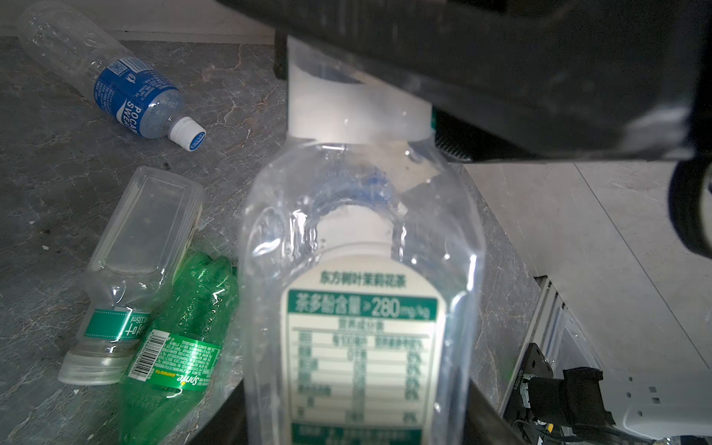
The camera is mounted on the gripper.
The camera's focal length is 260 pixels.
[INFO] greater camera distance (the surface at (x=212, y=248), the surface at (x=95, y=304)): the surface at (x=212, y=248)
[INFO] camera-to-surface at (x=157, y=95) distance: 25.5 centimetres
[INFO] nearest to cam (the surface at (x=160, y=151)|the surface at (x=101, y=216)): the surface at (x=101, y=216)
[INFO] straight-line distance the surface at (x=87, y=86) to the surface at (x=218, y=248): 18.9 centimetres
